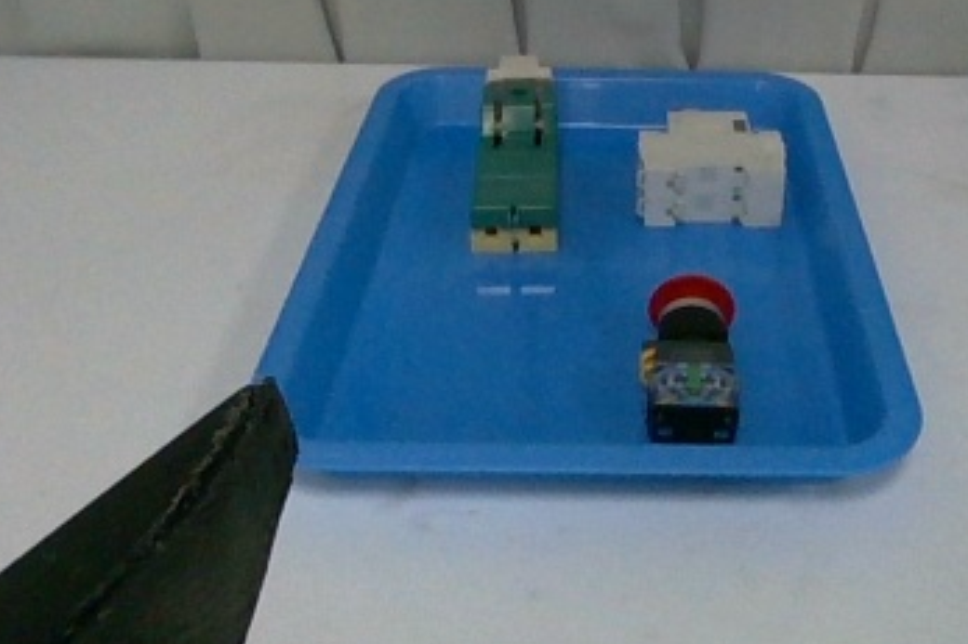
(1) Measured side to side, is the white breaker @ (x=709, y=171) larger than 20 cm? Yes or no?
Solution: no
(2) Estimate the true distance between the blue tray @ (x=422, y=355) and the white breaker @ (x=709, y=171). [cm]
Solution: 17.5 cm
